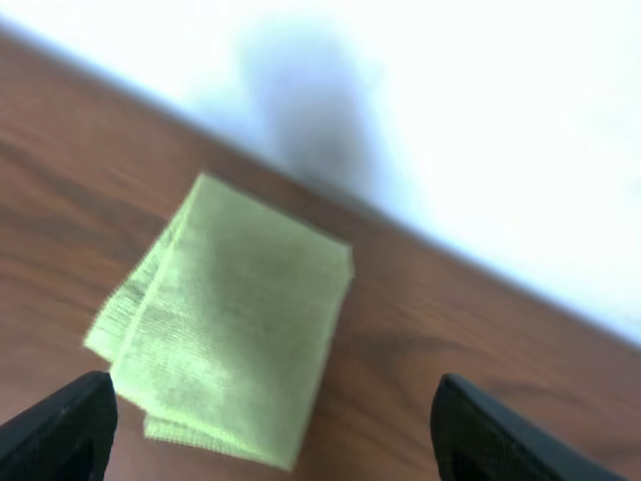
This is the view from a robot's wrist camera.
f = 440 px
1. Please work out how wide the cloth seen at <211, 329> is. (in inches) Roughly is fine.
Roughly 6 in.
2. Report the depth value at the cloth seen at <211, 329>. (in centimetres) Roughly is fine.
Roughly 29 cm.
